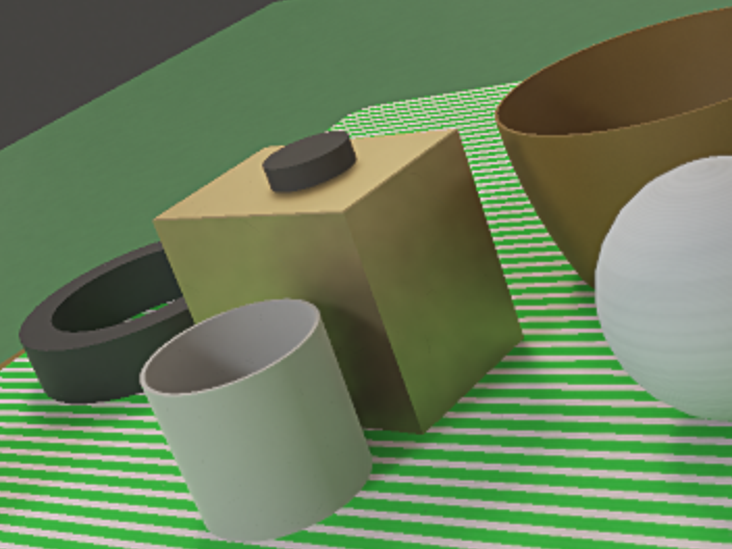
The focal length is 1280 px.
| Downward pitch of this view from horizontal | 21° |
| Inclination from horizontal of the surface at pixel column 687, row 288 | 63° |
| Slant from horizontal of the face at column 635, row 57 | 87° |
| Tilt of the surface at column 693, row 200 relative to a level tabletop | 23° |
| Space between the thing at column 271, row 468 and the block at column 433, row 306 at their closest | 0.6cm |
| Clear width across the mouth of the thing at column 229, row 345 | 5.2cm |
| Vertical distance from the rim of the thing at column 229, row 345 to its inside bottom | 4.3cm |
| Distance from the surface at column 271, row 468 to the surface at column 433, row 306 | 7.4cm |
